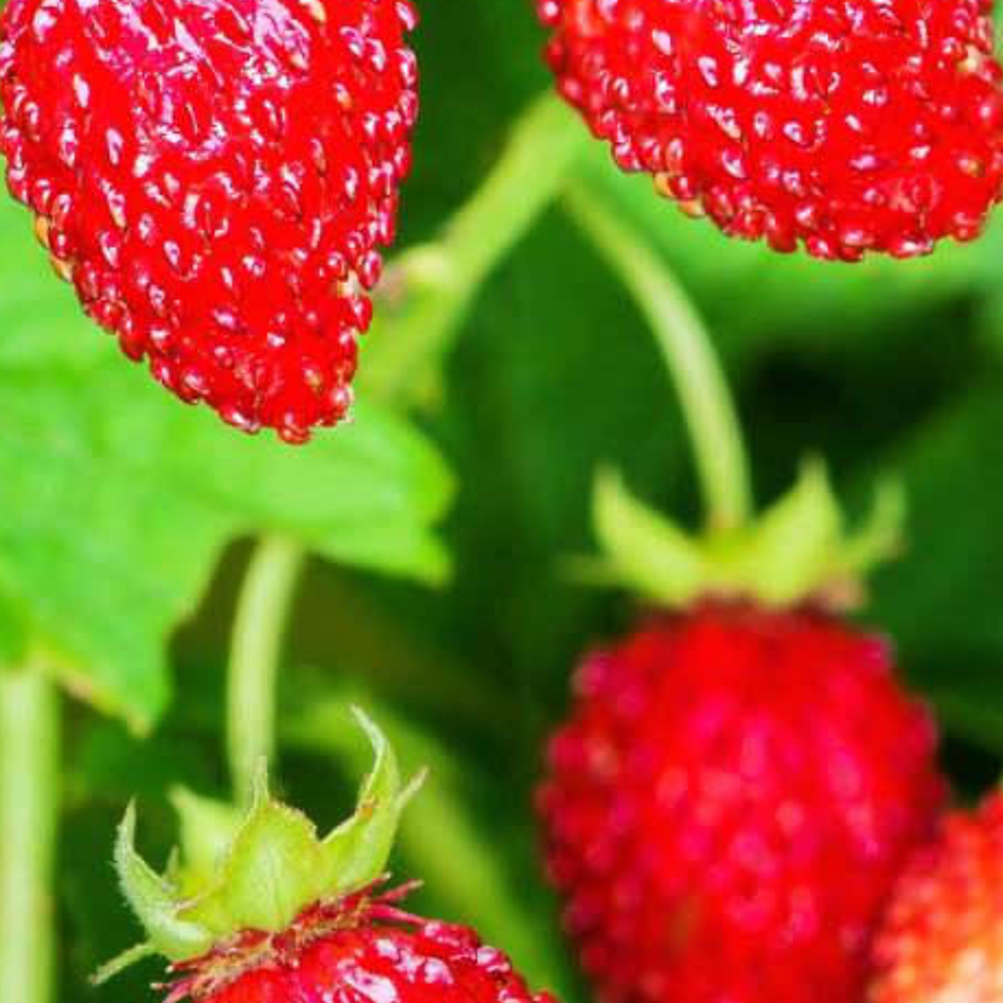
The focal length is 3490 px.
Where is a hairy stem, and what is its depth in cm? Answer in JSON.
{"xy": [679, 358], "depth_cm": 13.4}
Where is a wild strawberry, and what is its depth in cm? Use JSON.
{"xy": [202, 101], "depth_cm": 9.1}
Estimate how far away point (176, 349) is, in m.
0.093
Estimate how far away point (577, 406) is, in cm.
16.1
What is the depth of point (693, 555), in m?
0.134
